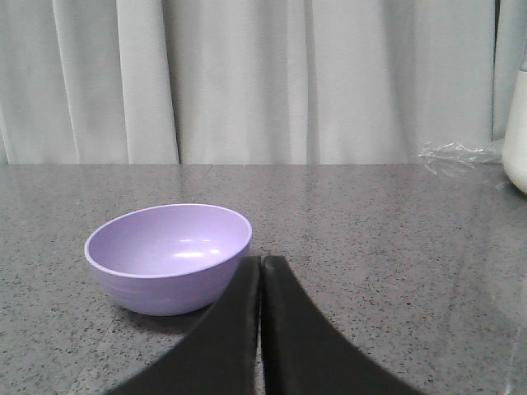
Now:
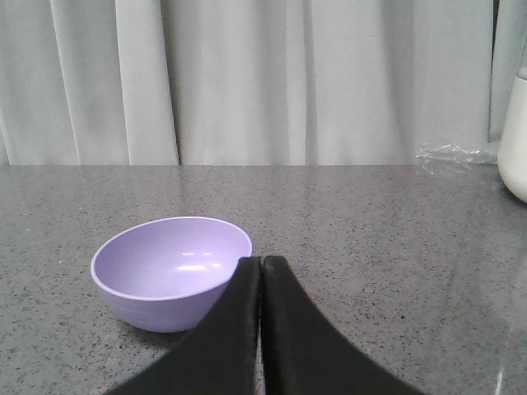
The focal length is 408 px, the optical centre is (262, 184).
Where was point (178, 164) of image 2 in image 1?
[178, 163]
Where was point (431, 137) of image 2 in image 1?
[433, 136]
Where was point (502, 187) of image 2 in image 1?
[508, 184]
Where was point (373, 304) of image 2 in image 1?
[377, 292]
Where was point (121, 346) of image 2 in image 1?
[114, 331]
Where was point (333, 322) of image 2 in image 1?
[336, 308]
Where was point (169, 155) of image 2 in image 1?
[169, 154]
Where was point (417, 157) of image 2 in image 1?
[419, 156]
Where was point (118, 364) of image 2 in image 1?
[110, 348]
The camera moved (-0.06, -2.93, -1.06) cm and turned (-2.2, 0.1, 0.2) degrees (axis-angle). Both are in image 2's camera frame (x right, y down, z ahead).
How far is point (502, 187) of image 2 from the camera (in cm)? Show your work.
In image 1: (508, 184)
Lens distortion: small
Without the rotation = (508, 184) rotated by (2.2, -0.1, -0.2) degrees = (507, 167)
Shift in y = 167 - 187 = -20 px
Pixels from centre = 167 - 184 = -17 px
Depth = (focal length * move down - pixels from centre * move ahead) / shift = (408 * (-2.93) - (-17) * (-1.06)) / (-20) = (-1195.44 - 18.02) / (-20) = -1213.46 / (-20) = 60.7 cm
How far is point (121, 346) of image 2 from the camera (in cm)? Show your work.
In image 1: (114, 331)
Lens distortion: small
Without the rotation = (114, 331) rotated by (2.2, -0.1, -0.2) degrees = (116, 314)
Shift in y = 314 - 346 = -32 px
Pixels from centre = 314 - 184 = 130 px
Depth = (focal length * move down - pixels from centre * move ahead) / shift = (408 * (-2.93) - 130 * (-1.06)) / (-32) = (-1195.44 - (-137.8)) / (-32) = -1057.64 / (-32) = 33.1 cm
